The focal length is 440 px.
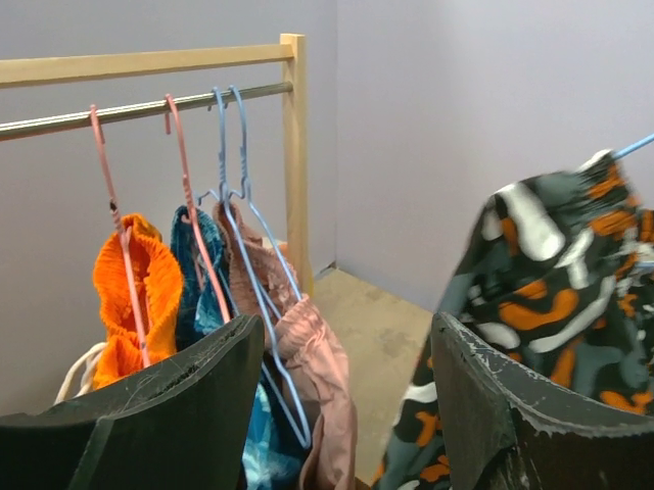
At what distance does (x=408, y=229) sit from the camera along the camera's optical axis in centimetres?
103.5

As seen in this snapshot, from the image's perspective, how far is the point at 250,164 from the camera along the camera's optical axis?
2.964 feet

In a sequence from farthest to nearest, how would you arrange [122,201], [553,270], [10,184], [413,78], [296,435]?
[413,78] > [122,201] > [10,184] > [296,435] > [553,270]

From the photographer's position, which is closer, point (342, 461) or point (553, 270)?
point (553, 270)

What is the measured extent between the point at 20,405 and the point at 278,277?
1.728 feet

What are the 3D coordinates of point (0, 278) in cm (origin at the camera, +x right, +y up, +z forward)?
(-44.9, -4.6, 64.7)

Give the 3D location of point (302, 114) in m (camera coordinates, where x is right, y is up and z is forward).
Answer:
(-0.023, 0.133, 0.456)

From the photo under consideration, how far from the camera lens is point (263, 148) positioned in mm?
913

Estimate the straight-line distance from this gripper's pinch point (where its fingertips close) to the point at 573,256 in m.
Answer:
0.140

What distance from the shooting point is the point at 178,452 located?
0.277 ft

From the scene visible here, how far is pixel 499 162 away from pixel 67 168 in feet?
2.391

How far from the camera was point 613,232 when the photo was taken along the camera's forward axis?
0.228 meters

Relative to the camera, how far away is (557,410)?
6.6 centimetres

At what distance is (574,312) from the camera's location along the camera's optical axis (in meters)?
0.220

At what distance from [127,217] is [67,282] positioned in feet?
1.105

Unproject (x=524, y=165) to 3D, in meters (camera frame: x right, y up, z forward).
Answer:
(0.377, 0.151, 0.804)

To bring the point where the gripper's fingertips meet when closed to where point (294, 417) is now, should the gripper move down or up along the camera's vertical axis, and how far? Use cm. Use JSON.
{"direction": "down", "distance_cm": 10.9}

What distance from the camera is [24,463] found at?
0.052 meters

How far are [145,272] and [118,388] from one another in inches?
16.31

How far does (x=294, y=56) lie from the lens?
16.66 inches

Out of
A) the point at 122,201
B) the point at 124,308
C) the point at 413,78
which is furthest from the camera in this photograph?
the point at 413,78

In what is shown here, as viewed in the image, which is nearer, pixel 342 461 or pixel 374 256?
pixel 342 461

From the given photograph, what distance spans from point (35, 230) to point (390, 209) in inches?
27.22

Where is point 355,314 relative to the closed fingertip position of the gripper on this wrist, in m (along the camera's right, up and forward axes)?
(0.060, -0.135, 0.861)

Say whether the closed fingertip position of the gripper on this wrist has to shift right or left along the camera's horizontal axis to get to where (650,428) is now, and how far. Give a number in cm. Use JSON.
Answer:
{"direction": "right", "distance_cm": 2.3}

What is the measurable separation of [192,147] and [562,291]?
2.322 ft

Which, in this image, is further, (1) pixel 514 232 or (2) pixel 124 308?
(2) pixel 124 308
